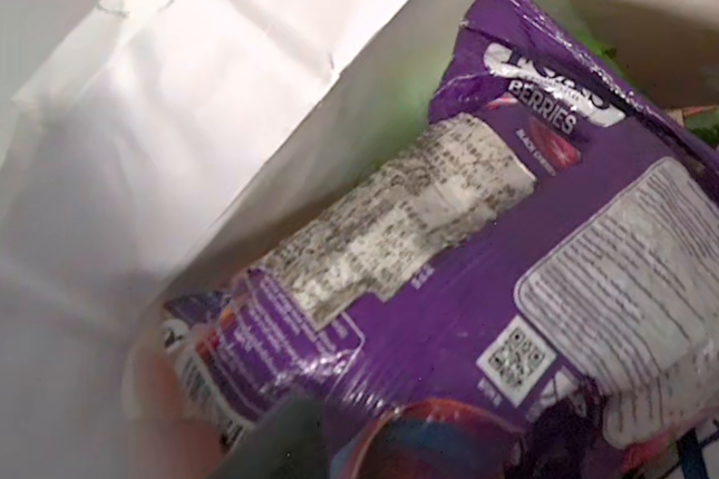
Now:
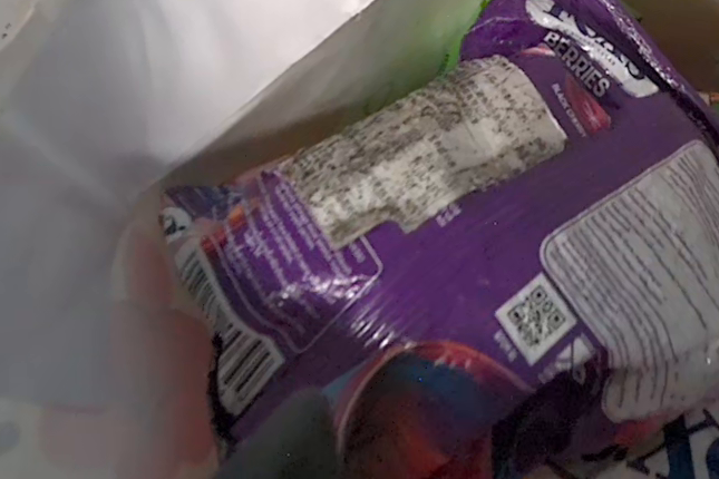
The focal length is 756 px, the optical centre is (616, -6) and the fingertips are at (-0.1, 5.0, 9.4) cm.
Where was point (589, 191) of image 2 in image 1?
[560, 227]
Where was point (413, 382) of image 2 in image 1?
[407, 445]
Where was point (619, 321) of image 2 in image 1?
[598, 348]
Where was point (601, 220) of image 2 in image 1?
[573, 252]
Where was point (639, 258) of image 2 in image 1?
[613, 283]
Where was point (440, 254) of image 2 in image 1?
[419, 315]
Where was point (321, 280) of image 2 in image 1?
[309, 361]
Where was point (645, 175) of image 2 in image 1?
[615, 201]
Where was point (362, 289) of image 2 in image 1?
[348, 363]
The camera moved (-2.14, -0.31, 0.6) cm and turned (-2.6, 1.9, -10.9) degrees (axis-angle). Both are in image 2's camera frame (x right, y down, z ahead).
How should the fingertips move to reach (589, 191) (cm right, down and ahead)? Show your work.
Same point in image 1: (560, 227)
Lens distortion: small
Corrected for the turn = (560, 227) rotated by (2.6, -1.9, 10.9) degrees = (496, 174)
Shift in x = 496 - 589 = -93 px
Pixels from centre = 496 - 616 = -120 px
Depth = (focal length * move right - pixels from centre * move ahead) / shift = (756 * (-2.14) - (-120) * 0.6) / (-93) = (-1617.84 - (-72)) / (-93) = -1545.84 / (-93) = 16.6 cm
Right of the camera ~ -0.6 cm
Down from the camera ~ 4.1 cm
From the fingertips = (right, down, depth) - fingertips = (-0.6, 4.1, 16.6) - (-0.1, 5.0, 9.4) = (-0.5, -0.9, 7.2) cm
Is that point where the fingertips would close? no
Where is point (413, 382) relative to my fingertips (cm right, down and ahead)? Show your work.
Same point in image 1: (407, 445)
Lens distortion: small
Corrected for the turn = (407, 445) rotated by (2.6, -1.9, 10.9) degrees = (308, 356)
Shift in x = 308 - 413 = -105 px
Pixels from centre = 308 - 616 = -308 px
Depth = (focal length * move right - pixels from centre * move ahead) / shift = (756 * (-2.14) - (-308) * 0.6) / (-105) = (-1617.84 - (-184.8)) / (-105) = -1433.04 / (-105) = 13.6 cm
Right of the camera ~ -3.7 cm
Down from the camera ~ 6.6 cm
From the fingertips = (right, down, depth) - fingertips = (-3.7, 6.6, 13.6) - (-0.1, 5.0, 9.4) = (-3.6, 1.6, 4.2) cm
Is that point where the fingertips would close? no
